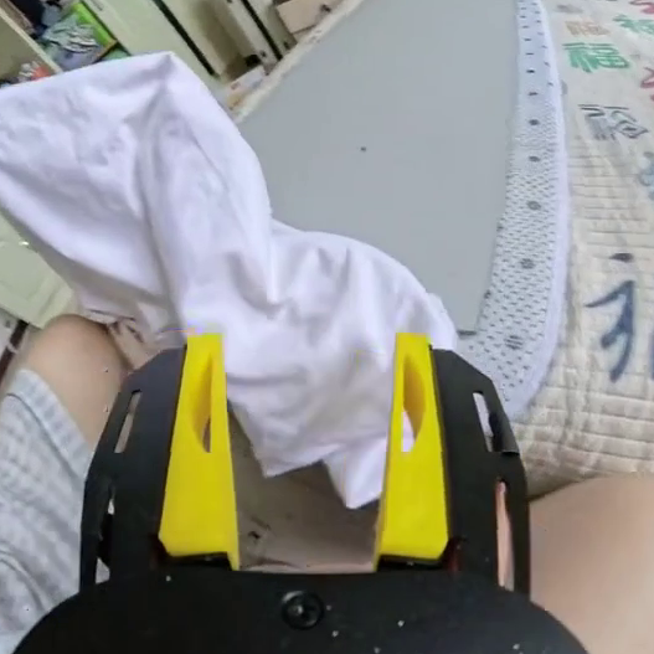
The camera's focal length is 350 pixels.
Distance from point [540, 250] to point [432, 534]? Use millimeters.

243 mm

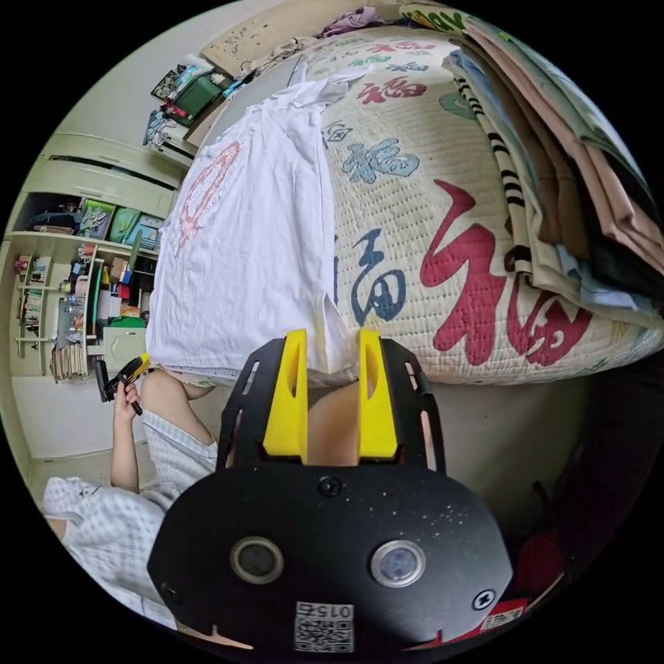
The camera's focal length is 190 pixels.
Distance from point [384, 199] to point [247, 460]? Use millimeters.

224 mm

